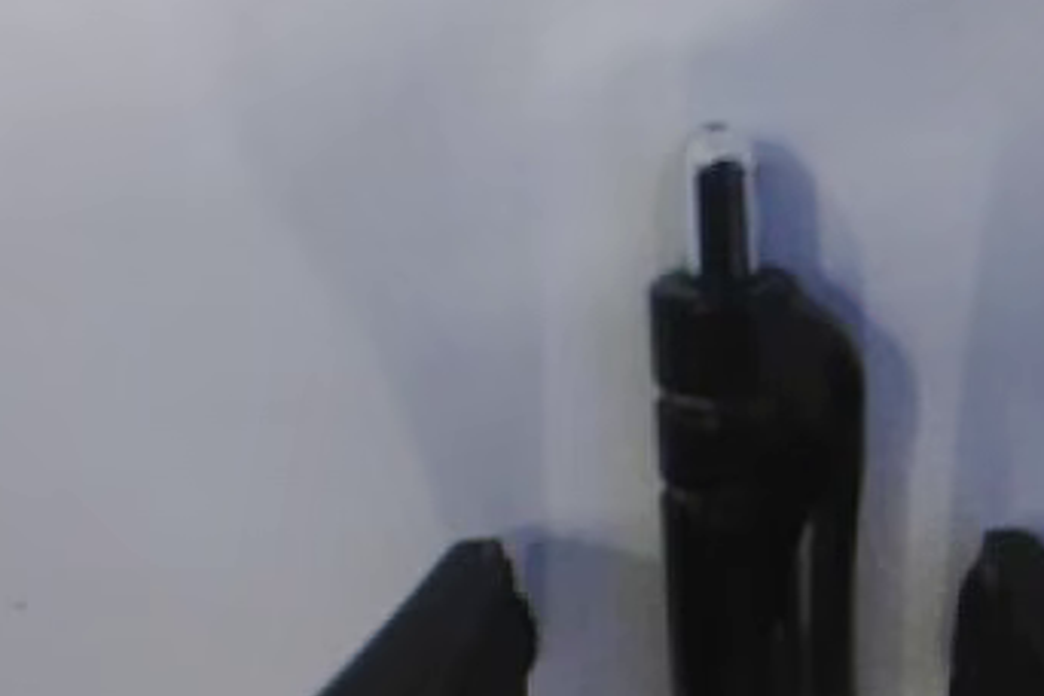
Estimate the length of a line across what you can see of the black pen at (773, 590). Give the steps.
Real span: about 1.4 cm
Endpoints: (669, 596), (849, 586)
Span in pixels = sqrt((849 - 669)^2 + (596 - 586)^2) = 180 px
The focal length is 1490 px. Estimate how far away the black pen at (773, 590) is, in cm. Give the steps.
Distance = focal length * real span / span in pixels = 1490 * 1.4 / 180 = 11.6 cm
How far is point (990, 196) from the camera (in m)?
0.115
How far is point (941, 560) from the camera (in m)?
0.123
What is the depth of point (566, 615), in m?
0.126
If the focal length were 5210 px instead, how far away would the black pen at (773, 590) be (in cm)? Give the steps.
Distance = focal length * real span / span in pixels = 5210 * 1.4 / 180 = 40.5 cm
